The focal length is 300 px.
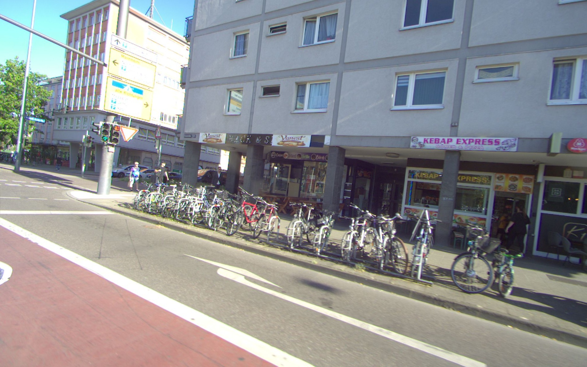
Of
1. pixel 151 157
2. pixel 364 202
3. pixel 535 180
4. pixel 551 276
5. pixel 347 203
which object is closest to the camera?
pixel 551 276

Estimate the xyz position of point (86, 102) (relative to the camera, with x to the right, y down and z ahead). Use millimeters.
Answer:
(-29558, -12220, 42830)

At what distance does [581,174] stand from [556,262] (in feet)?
9.69

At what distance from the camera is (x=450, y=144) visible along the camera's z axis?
9822 mm

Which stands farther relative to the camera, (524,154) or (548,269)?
(524,154)

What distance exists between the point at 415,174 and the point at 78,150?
54410mm

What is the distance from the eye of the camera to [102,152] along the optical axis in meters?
45.2

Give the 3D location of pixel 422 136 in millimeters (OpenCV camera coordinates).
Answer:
(4376, -1813, 10311)

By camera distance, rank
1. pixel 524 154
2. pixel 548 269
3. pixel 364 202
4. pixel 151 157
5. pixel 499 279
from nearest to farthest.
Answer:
pixel 499 279
pixel 548 269
pixel 524 154
pixel 364 202
pixel 151 157

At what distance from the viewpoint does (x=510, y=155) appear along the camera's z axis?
9593 mm

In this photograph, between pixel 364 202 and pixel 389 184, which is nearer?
pixel 364 202

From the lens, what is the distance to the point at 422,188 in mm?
16494

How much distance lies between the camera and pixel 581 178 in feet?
33.0

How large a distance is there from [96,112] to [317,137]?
4000 centimetres

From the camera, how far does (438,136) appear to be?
10087 mm

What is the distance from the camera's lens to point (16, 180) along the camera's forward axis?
15.6 meters

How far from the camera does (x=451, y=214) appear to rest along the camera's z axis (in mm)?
9929

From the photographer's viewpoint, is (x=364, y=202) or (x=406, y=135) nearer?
(x=406, y=135)

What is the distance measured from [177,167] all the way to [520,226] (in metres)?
50.9

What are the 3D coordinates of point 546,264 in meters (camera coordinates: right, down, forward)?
(7.44, 2.06, 8.92)

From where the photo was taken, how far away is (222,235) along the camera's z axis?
26.0ft

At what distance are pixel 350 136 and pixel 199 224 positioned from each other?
6520 mm

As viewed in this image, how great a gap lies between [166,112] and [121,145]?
9.23 m
